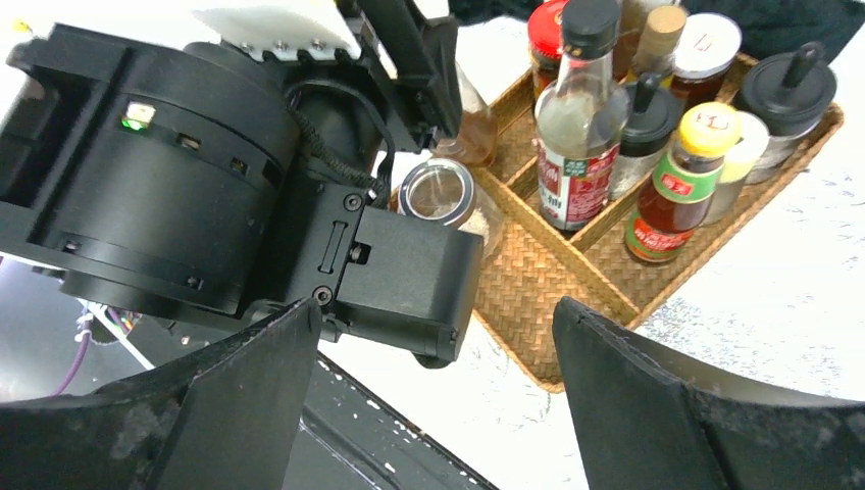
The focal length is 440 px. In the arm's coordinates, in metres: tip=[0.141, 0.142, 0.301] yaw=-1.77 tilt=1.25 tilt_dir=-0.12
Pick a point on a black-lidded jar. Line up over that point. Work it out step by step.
Black-lidded jar: pixel (787, 89)
Where the gripper would land: (434, 304)
Error right in the picture: about 0.233 m
Error up in the picture: about 0.200 m
Picture right, in the arm's axes = (cos(yaw), sin(yaw)) = (cos(-1.77), sin(-1.77)) = (-0.198, -0.980)
Picture up, in the arm's axes = (-sin(yaw), cos(yaw)) = (0.980, -0.198)
Move = error right * picture right + error up * picture up = 0.233 * (-0.198, -0.980) + 0.200 * (0.980, -0.198) = (0.150, -0.268) m
Target = tip + move = (0.141, 0.142) + (0.150, -0.268) = (0.291, -0.126) m
Length of the move = sqrt(0.150^2 + (-0.268)^2) = 0.307 m
Lined up before moving (within 0.02 m)? 0.307 >= 0.02, so no
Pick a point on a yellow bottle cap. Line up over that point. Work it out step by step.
Yellow bottle cap: pixel (710, 127)
Where the gripper would land: (434, 304)
Error right in the picture: about 0.141 m
Error up in the picture: about 0.124 m
Picture right, in the arm's axes = (cos(yaw), sin(yaw)) = (cos(-1.77), sin(-1.77)) = (-0.198, -0.980)
Picture up, in the arm's axes = (-sin(yaw), cos(yaw)) = (0.980, -0.198)
Move = error right * picture right + error up * picture up = 0.141 * (-0.198, -0.980) + 0.124 * (0.980, -0.198) = (0.094, -0.163) m
Target = tip + move = (0.141, 0.142) + (0.094, -0.163) = (0.235, -0.021) m
Length of the move = sqrt(0.094^2 + (-0.163)^2) = 0.188 m
Lined up before moving (within 0.02 m)? 0.188 >= 0.02, so no
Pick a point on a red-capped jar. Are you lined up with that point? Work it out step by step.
Red-capped jar: pixel (545, 20)
Where the gripper would land: (434, 304)
Error right in the picture: about 0.058 m
Error up in the picture: about 0.282 m
Picture right, in the arm's axes = (cos(yaw), sin(yaw)) = (cos(-1.77), sin(-1.77)) = (-0.198, -0.980)
Picture up, in the arm's axes = (-sin(yaw), cos(yaw)) = (0.980, -0.198)
Move = error right * picture right + error up * picture up = 0.058 * (-0.198, -0.980) + 0.282 * (0.980, -0.198) = (0.265, -0.113) m
Target = tip + move = (0.141, 0.142) + (0.265, -0.113) = (0.406, 0.029) m
Length of the move = sqrt(0.265^2 + (-0.113)^2) = 0.288 m
Lined up (within 0.02 m)? 0.288 >= 0.02, so no
